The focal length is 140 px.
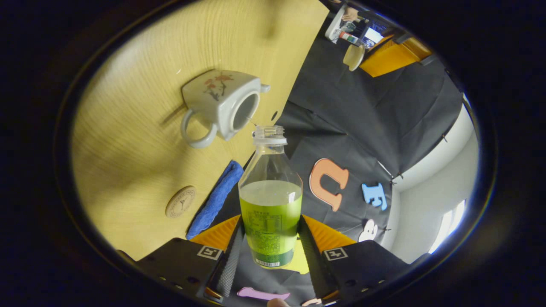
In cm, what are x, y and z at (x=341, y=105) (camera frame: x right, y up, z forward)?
(47.6, 41.4, 81.1)

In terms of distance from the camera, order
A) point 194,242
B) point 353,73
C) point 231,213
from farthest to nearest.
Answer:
point 353,73 > point 231,213 > point 194,242

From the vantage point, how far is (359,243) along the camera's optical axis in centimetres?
6.2

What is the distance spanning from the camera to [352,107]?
2.596ft

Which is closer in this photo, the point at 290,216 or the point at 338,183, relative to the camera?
the point at 290,216

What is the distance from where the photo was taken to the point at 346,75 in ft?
2.204

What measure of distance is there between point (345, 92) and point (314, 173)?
650 mm

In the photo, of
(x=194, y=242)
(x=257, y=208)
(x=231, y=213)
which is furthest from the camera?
(x=231, y=213)

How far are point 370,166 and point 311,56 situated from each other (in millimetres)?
1102

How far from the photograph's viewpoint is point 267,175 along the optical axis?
11.0cm

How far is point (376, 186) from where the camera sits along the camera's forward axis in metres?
0.941

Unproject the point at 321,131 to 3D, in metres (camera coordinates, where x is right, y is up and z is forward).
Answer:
(0.354, 0.218, 0.953)

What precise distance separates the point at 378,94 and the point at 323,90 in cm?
45.7

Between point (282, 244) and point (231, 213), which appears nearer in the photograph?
point (282, 244)

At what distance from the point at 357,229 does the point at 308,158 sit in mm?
690

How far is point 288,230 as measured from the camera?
0.107 meters

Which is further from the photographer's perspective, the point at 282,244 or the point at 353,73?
the point at 353,73

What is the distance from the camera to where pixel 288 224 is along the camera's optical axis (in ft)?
0.348

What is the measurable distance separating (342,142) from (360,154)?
0.237 meters

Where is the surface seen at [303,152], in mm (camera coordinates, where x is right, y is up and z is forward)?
(171, 33, 795)

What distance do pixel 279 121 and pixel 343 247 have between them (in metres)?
0.874

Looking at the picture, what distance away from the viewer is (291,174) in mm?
116

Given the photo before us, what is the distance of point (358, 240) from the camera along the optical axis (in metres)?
0.653
